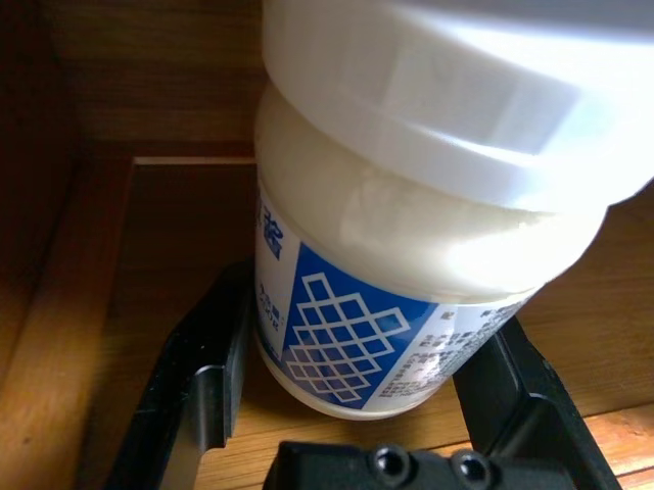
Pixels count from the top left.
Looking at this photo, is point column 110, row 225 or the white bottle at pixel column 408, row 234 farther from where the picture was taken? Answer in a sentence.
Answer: Comparing the white bottle at pixel column 408, row 234 and point column 110, row 225, the more distant object is point column 110, row 225.
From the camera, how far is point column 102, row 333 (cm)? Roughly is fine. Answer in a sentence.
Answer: Along the camera's viewing axis, point column 102, row 333 is 12 centimeters out.
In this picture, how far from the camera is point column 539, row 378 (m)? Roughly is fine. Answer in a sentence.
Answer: Along the camera's viewing axis, point column 539, row 378 is 0.07 meters out.
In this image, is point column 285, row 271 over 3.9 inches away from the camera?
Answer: Nope
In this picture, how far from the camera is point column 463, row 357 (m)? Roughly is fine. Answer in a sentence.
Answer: The camera is separated from point column 463, row 357 by 0.07 meters.
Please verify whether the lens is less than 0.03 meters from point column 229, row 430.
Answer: Nope
